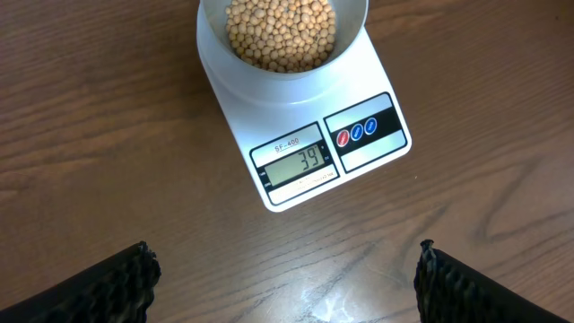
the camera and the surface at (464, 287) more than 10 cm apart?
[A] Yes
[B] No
B
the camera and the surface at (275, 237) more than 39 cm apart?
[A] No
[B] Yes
A
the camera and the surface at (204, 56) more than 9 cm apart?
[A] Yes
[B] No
A
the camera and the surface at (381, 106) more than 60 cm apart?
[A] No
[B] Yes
A
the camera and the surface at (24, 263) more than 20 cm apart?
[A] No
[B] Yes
B
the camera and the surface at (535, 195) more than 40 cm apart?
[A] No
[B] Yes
A
